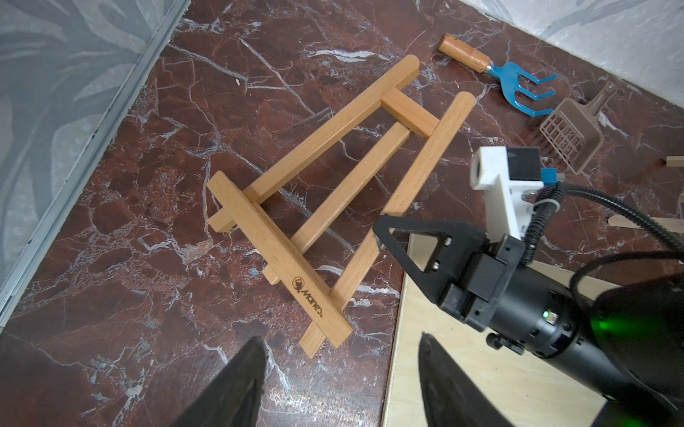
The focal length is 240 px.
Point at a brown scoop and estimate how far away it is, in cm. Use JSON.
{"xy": [571, 129], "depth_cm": 38.8}
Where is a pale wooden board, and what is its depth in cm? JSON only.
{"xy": [535, 395], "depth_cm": 29.4}
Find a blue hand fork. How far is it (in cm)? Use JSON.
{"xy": [507, 73], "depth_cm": 38.2}
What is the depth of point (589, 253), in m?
0.358
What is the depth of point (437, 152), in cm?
23.1
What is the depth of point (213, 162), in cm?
28.6
